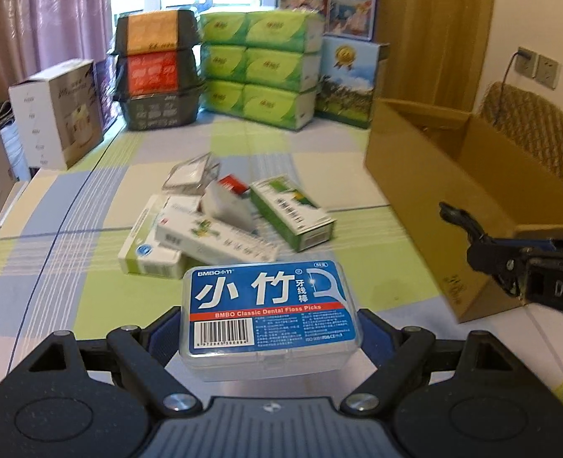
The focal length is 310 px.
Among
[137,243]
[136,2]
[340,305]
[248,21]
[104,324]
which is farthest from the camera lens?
[136,2]

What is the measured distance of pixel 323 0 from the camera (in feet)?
1.796

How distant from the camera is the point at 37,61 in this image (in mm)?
1001

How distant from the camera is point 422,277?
33.9cm

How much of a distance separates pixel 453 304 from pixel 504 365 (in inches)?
10.33

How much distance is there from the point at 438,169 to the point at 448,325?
16.9 cm

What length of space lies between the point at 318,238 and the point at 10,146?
1459mm

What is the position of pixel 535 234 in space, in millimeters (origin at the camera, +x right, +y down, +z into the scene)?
(226, 3, 209)

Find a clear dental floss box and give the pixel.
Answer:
(268, 310)

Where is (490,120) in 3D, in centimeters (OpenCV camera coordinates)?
(65.4, -34.1, 77.3)

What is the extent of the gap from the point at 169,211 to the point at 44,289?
7.17 inches

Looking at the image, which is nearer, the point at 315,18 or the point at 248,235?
the point at 248,235

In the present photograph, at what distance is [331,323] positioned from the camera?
13.2 centimetres

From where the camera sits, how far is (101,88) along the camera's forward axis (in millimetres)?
537

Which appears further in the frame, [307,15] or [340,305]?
[307,15]

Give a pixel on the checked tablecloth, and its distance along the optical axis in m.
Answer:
(82, 238), 0.350 m

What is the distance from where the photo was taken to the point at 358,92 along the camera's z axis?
2.065ft

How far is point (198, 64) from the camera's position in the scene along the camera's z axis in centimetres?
58.7

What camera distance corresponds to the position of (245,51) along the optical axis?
1.876 feet
